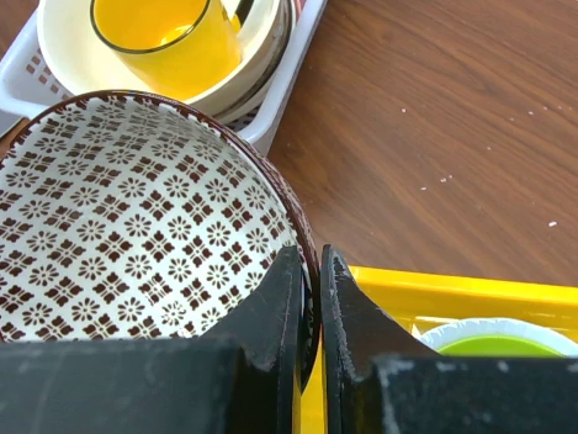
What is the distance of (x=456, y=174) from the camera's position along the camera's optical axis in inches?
16.51

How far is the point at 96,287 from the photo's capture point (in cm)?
18.9

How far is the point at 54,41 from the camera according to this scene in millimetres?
361

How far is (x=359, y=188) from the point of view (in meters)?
0.43

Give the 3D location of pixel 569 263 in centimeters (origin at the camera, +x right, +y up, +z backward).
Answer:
(22.2, -3.7, -37.0)

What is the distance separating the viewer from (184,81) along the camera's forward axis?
35.5 cm

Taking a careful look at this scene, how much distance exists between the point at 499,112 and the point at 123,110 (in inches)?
15.19

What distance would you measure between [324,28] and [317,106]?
4.08 inches

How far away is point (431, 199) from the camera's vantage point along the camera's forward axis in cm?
41.5

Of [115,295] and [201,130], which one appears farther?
[115,295]

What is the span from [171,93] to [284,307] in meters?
0.31

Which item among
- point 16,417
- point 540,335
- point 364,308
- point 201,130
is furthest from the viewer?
point 540,335

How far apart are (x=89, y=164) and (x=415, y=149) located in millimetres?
329

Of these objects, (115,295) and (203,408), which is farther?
(115,295)

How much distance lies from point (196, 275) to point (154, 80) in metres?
0.21

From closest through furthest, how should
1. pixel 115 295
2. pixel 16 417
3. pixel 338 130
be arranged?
pixel 16 417 < pixel 115 295 < pixel 338 130

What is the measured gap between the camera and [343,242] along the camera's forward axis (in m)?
0.41

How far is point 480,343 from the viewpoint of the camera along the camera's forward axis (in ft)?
1.04

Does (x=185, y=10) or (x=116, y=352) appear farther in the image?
(x=185, y=10)

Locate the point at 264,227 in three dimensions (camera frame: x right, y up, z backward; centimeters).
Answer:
(-0.9, -0.4, -17.5)

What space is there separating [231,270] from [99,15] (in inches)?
9.59

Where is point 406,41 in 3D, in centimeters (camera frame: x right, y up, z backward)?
(12.1, 18.2, -48.9)

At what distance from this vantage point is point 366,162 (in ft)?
1.45
